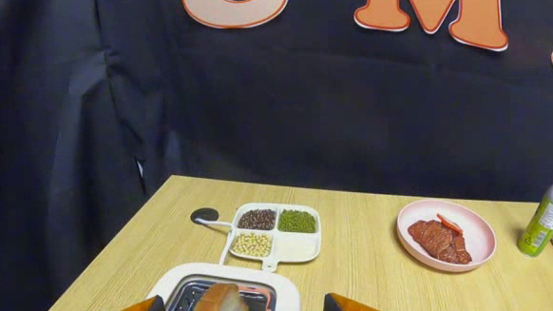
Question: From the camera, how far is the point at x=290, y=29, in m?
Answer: approx. 0.681 m

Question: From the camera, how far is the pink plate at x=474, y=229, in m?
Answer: approx. 0.509 m

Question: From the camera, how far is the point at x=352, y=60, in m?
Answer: approx. 0.674 m

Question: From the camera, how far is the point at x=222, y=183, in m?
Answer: approx. 0.693 m

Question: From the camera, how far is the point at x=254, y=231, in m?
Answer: approx. 0.504 m

